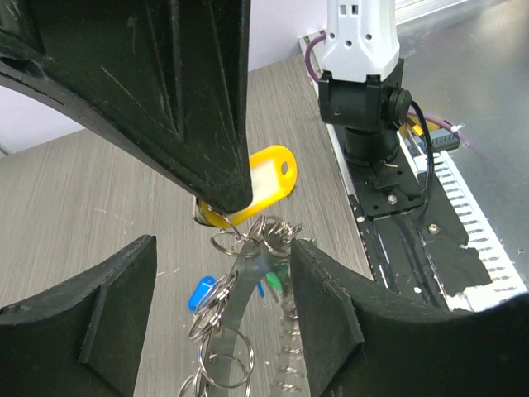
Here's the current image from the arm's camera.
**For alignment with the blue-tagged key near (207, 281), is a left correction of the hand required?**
yes

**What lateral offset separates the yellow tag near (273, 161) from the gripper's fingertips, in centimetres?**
right: 2.0 cm

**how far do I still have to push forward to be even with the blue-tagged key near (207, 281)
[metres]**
about 0.131 m

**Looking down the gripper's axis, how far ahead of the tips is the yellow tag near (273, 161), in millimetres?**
about 20 mm

